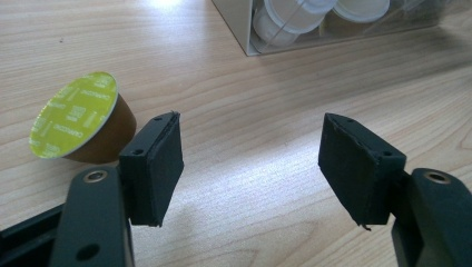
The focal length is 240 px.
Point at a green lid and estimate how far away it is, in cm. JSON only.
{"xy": [78, 119], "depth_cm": 12.1}
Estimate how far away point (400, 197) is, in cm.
7.2
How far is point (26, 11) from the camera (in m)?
0.216
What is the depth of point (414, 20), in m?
0.252
